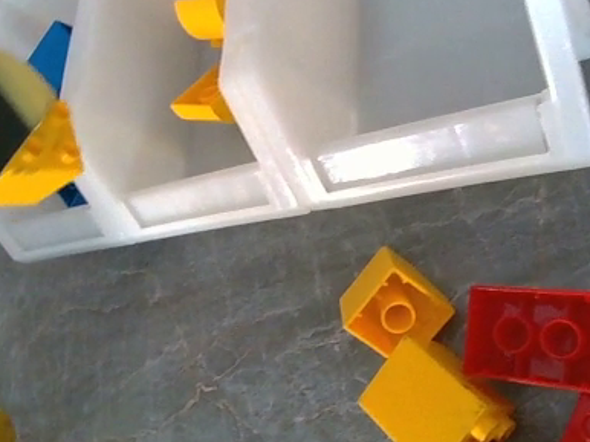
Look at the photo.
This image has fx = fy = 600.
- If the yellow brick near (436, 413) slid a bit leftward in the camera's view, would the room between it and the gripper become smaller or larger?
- smaller
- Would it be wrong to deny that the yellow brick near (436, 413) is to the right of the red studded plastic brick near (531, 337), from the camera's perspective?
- no
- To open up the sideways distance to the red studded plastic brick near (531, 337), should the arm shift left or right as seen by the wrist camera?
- left
